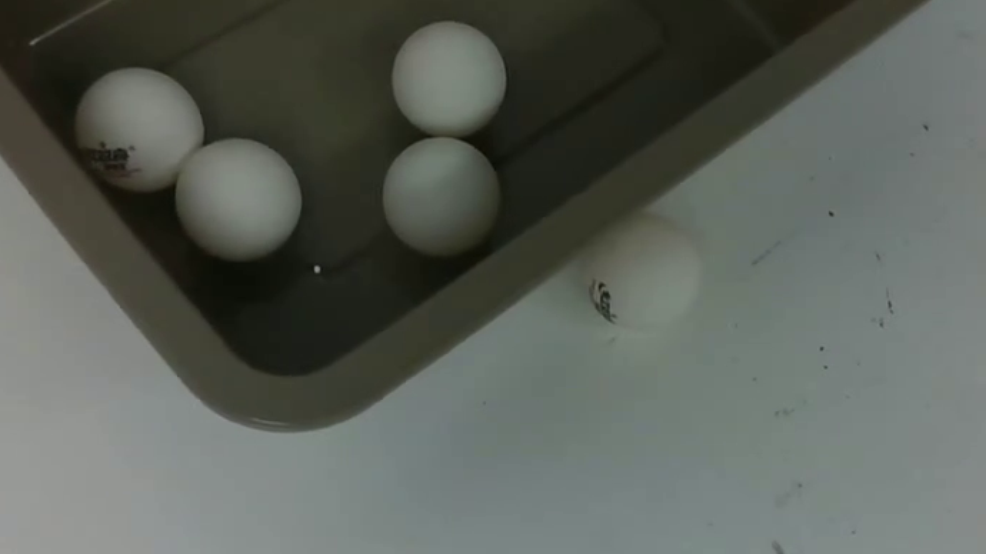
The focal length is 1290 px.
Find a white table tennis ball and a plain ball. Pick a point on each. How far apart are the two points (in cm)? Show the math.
White table tennis ball: at (136, 110), depth ≈ 40.8 cm
Plain ball: at (237, 182), depth ≈ 41.2 cm
Offset across the image ≈ 3.8 cm
Depth offset = 41.2 − 40.8 = 0.4 cm
Distance = √(offset across the image² + depth offset²) = √(3.8² + 0.4²) = 3.8 cm
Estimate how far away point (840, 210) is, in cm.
49.3
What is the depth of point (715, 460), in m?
0.444
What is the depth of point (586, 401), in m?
0.443
